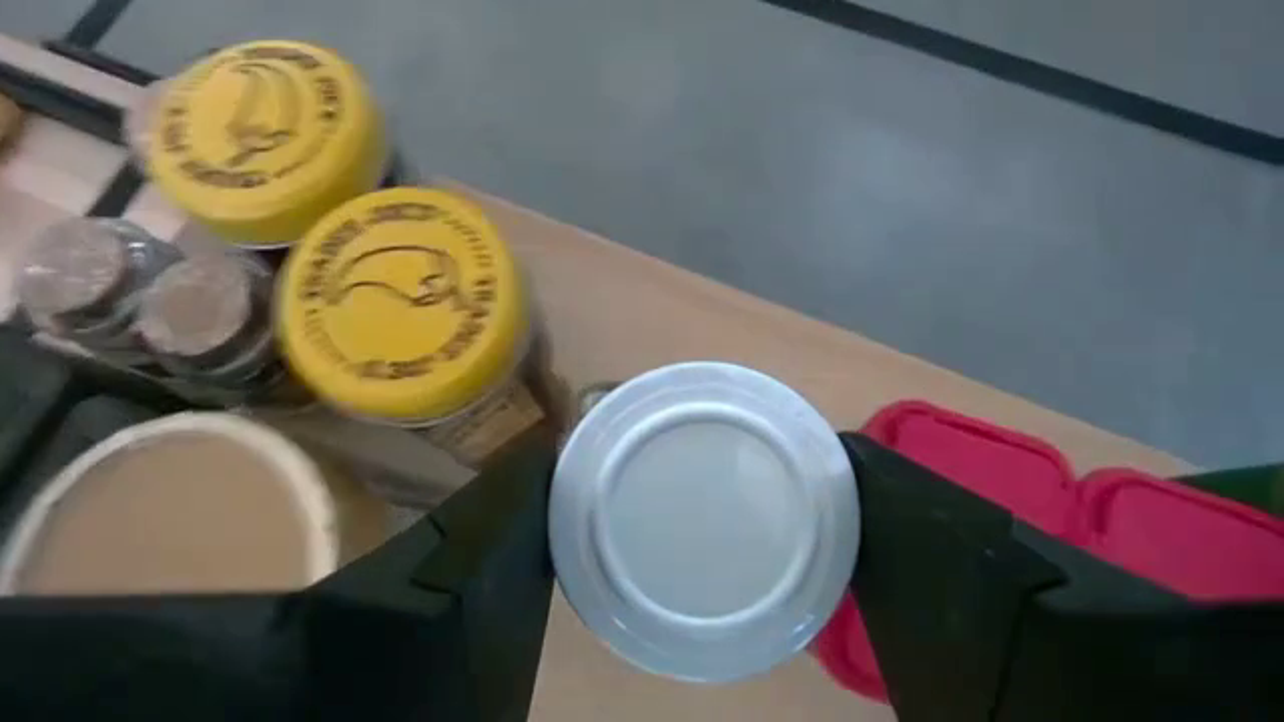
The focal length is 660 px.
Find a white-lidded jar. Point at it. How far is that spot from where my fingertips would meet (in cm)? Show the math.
Where the fingertips would meet: pixel (704, 472), depth ≈ 10.9 cm
White-lidded jar: pixel (703, 510), depth ≈ 9.4 cm
Forward = object depth − fingertip depth = 9.4 − 10.9 = -1.5 cm
Right of the fingertips ≈ -0.2 cm
Down from the fingertips ≈ 0.3 cm
Distance = √(forward² + right² + down²) = √((-1.5)² + (-0.2)² + 0.3²) = 1.5 cm
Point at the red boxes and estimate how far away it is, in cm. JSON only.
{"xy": [988, 462], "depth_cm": 14.6}
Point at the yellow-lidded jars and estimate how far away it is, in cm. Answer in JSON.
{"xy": [404, 301], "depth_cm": 13.0}
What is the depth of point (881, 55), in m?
1.35
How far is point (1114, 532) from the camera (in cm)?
14.0
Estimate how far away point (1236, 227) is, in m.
1.23
